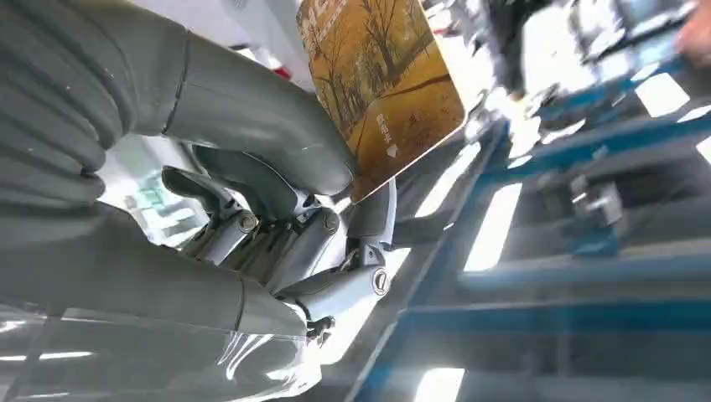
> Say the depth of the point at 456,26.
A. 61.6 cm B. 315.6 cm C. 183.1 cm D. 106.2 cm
C
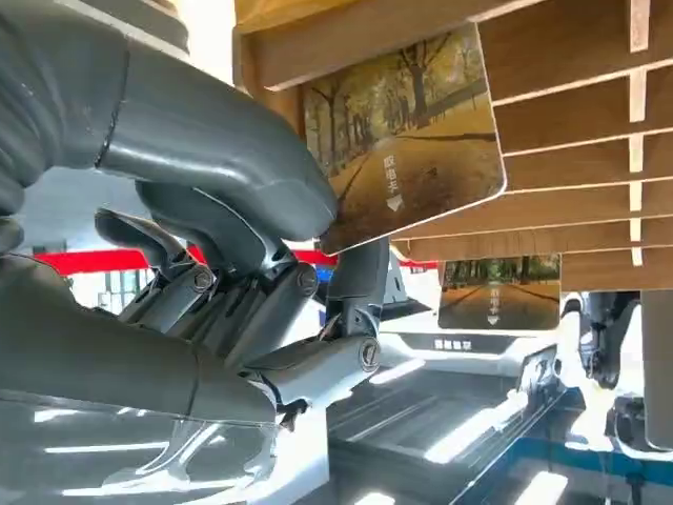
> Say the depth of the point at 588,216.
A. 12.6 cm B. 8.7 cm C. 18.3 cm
C
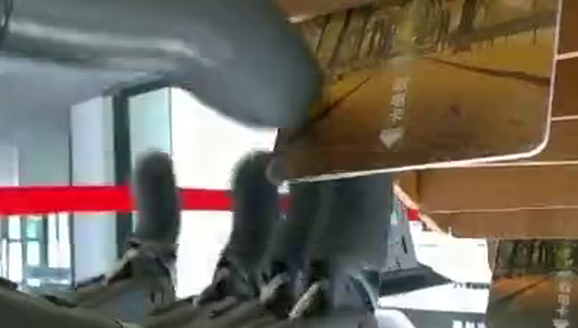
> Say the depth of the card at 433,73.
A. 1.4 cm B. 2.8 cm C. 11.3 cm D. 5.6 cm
C
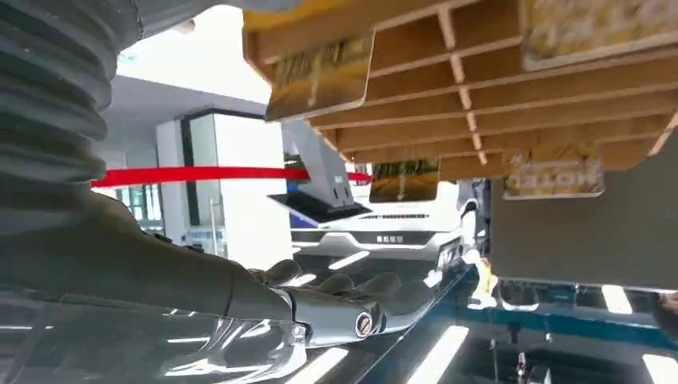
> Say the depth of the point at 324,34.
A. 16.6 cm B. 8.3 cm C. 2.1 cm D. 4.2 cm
A
